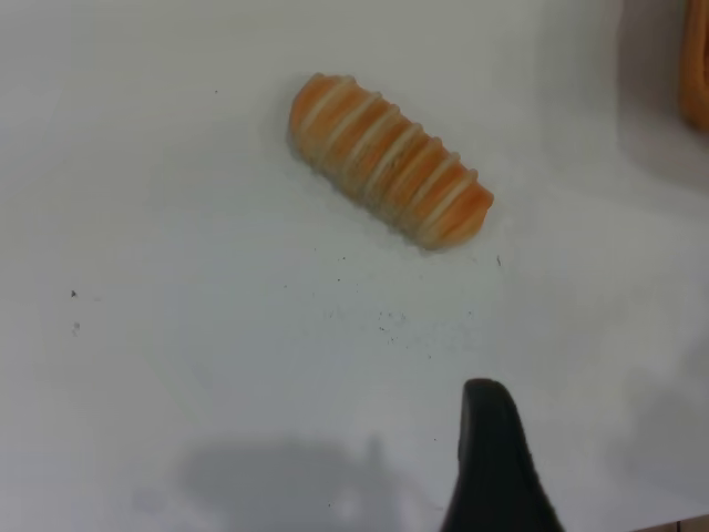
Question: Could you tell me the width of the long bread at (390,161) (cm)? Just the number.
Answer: 6.3

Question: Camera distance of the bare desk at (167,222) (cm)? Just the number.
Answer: 43.6

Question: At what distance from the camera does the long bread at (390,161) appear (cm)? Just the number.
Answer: 41.6

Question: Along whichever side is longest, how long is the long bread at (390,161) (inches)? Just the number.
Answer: 5.7

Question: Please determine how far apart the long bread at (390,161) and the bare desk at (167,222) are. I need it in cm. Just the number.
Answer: 14.8

